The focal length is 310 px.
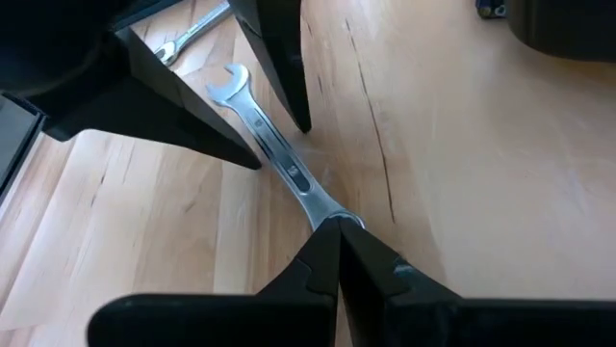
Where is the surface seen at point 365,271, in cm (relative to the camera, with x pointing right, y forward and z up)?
(1.3, 7.1, -2.2)

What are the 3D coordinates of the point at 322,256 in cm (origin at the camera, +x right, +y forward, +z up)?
(0.3, 7.4, -1.9)

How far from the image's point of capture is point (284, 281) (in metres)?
0.062

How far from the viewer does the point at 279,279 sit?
0.209 ft

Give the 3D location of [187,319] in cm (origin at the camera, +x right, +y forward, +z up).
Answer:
(-1.4, 3.5, -1.6)

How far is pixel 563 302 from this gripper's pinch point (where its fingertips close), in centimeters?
7.6

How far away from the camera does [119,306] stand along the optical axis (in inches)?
1.36

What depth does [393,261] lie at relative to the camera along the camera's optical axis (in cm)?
7.2

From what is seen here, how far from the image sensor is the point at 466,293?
0.102 metres

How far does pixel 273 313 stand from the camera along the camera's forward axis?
0.113 ft

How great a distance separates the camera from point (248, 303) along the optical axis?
0.034 meters

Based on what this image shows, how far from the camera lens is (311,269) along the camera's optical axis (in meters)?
0.067

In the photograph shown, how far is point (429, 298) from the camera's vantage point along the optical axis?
5.6 centimetres

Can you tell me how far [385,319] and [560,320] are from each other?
31 millimetres

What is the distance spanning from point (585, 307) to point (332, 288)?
1.49 inches

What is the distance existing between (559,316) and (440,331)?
0.044ft

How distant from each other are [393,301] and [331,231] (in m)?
0.036
